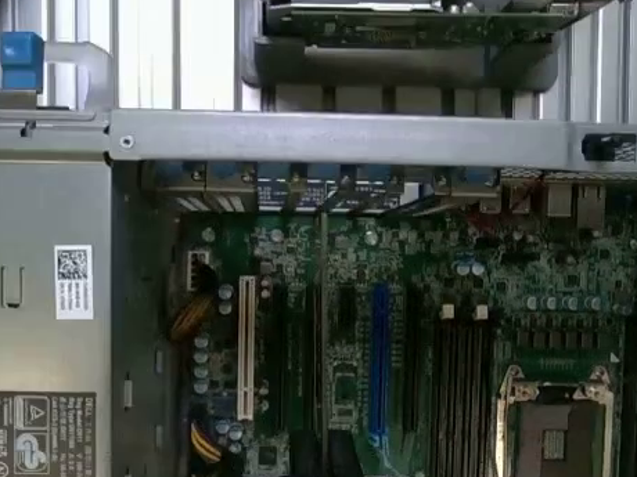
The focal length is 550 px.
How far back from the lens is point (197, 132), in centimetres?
Roughly 18.3 cm from the viewpoint.

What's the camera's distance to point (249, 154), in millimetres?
It's about 185 mm away.

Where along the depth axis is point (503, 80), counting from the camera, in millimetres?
It's about 374 mm away.

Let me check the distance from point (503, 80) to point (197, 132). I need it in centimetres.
roughly 25.8 cm

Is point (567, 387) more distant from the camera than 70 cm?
no

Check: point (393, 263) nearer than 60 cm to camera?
yes

